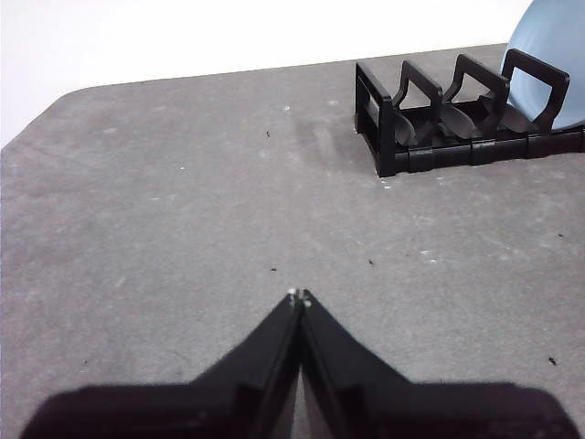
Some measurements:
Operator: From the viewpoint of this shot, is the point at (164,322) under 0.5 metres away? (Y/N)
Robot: Y
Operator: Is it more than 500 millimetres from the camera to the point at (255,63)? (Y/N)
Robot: Y
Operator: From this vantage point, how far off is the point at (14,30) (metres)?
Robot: Close to 0.665 metres.
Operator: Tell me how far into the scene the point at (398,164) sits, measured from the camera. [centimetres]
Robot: Estimated at 40.7 centimetres.
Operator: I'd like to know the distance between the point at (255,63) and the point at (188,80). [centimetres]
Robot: 12.0 centimetres
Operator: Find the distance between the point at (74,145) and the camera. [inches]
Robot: Looks like 20.6 inches.
